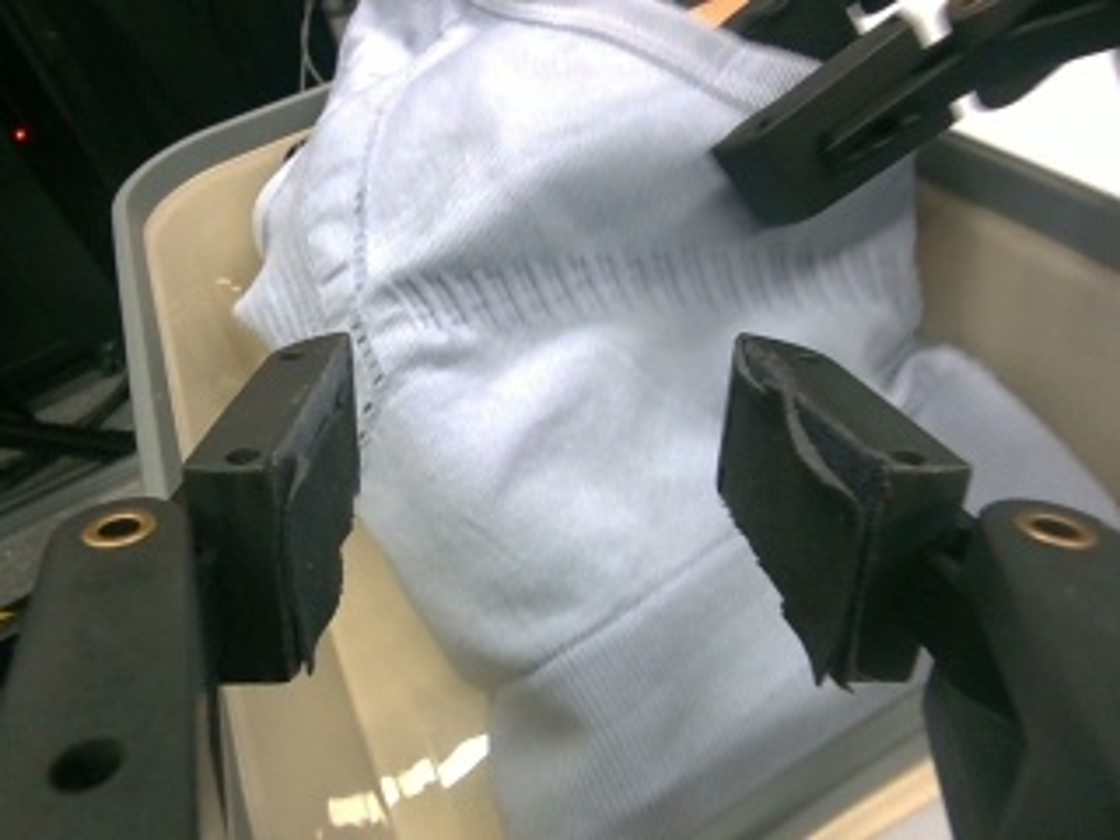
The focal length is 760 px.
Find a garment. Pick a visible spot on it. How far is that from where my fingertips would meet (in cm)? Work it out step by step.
Where the fingertips would meet: at (557, 434), depth ≈ 11.2 cm
Garment: at (572, 316), depth ≈ 17.2 cm
Ahead = object depth - fingertip depth = 17.2 - 11.2 = 6.0 cm
Right of the fingertips ≈ 0.9 cm
Down from the fingertips ≈ -2.5 cm
Distance = √(ahead² + right² + down²) = √(6.0² + 0.9² + (-2.5)²) = 6.6 cm
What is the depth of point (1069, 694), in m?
0.05
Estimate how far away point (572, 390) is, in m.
0.17
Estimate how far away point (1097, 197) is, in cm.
15.1
